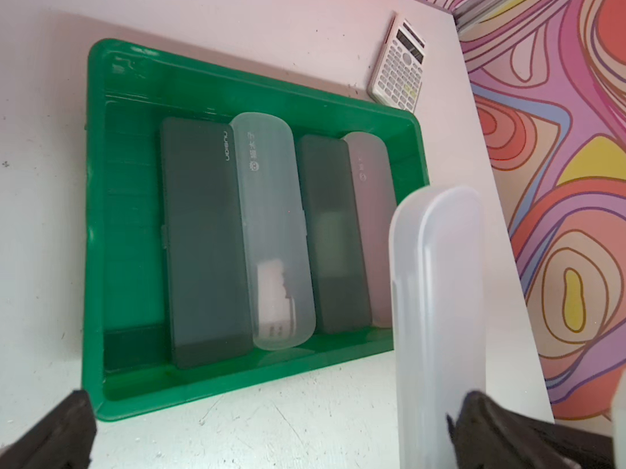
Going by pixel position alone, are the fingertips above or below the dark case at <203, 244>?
In the photo, the fingertips are below the dark case at <203, 244>.
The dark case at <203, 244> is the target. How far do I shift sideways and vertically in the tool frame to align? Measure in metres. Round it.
Go 0.06 metres to the left and 0.09 metres down.
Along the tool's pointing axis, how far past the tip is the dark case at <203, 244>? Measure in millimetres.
212 millimetres along the approach axis.
